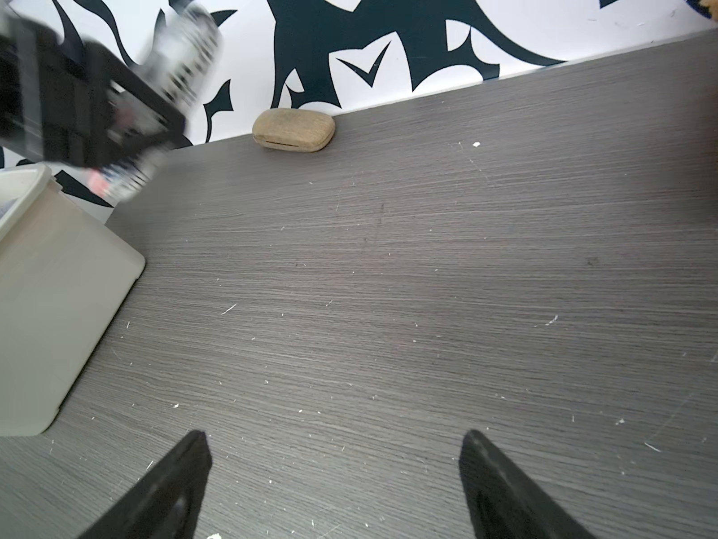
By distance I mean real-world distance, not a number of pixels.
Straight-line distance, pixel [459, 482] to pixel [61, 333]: 50 centimeters.
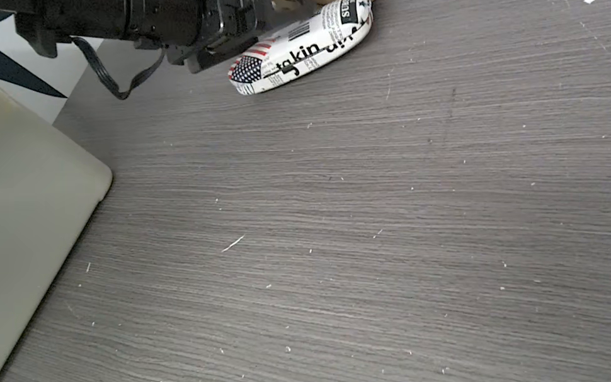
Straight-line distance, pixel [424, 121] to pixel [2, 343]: 44 centimeters.
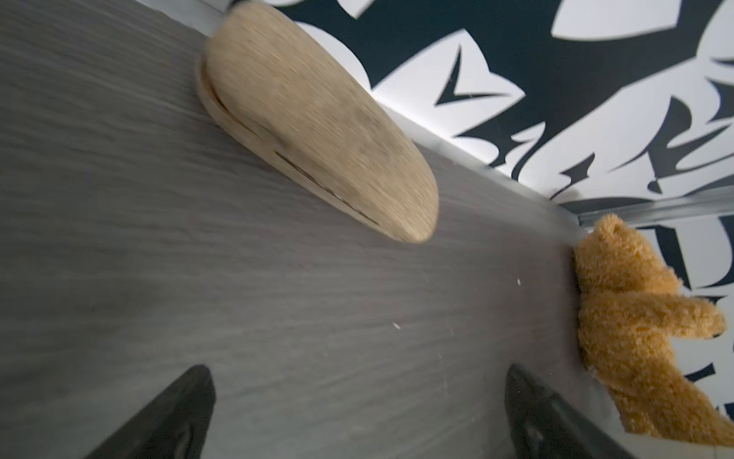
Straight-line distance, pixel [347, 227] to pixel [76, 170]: 13 centimeters.
